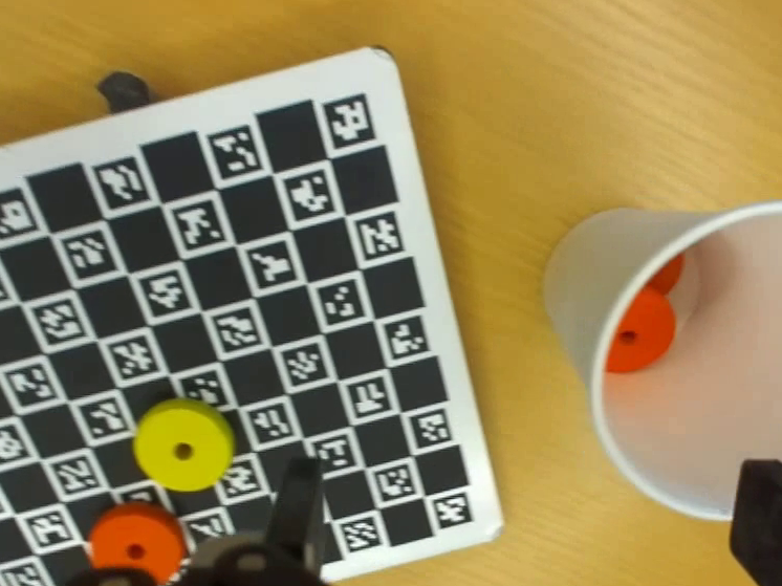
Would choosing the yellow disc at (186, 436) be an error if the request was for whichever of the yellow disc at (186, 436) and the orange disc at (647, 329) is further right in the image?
yes
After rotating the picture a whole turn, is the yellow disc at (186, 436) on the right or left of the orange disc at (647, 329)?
left
